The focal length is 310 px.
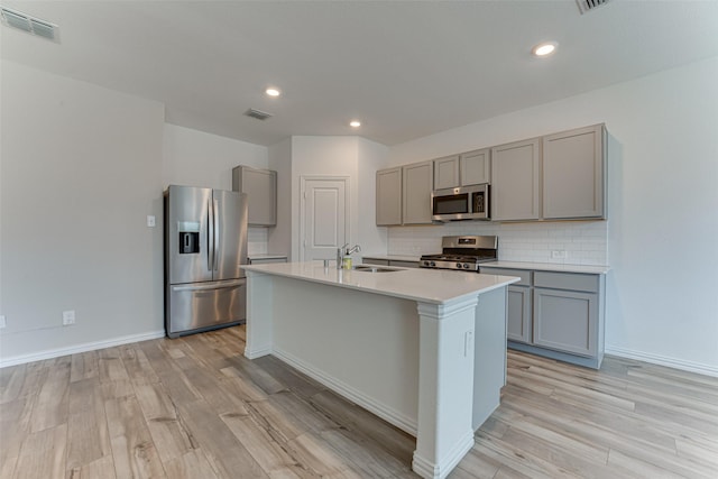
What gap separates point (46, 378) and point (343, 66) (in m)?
3.60

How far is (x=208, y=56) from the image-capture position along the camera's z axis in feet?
8.57

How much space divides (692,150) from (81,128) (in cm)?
572

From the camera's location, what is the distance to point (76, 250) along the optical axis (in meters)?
3.04

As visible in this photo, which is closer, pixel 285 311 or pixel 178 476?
pixel 178 476

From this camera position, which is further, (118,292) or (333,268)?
(118,292)

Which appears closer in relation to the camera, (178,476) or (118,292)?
(178,476)

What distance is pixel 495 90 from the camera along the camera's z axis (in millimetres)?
3176

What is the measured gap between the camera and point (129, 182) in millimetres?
3348

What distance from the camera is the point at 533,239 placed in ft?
11.8

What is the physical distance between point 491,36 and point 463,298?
204cm

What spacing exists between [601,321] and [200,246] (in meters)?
4.24

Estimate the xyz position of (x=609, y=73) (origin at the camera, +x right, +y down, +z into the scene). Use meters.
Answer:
(2.31, -1.53, 2.84)

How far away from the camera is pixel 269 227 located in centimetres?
501

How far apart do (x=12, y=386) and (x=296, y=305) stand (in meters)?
2.18

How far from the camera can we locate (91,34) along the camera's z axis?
2.35 meters

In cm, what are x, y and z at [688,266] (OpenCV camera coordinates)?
(290, 24, 271)

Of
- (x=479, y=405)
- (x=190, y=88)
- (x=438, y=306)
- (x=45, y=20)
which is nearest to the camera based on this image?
(x=438, y=306)

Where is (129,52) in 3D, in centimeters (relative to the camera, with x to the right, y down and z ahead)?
(-190, -156, 256)

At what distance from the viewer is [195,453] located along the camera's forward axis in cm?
164

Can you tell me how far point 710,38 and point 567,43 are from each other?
109 cm

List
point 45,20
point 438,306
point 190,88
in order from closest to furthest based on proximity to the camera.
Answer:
point 438,306 → point 45,20 → point 190,88

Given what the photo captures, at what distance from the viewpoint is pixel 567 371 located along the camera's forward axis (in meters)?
2.69
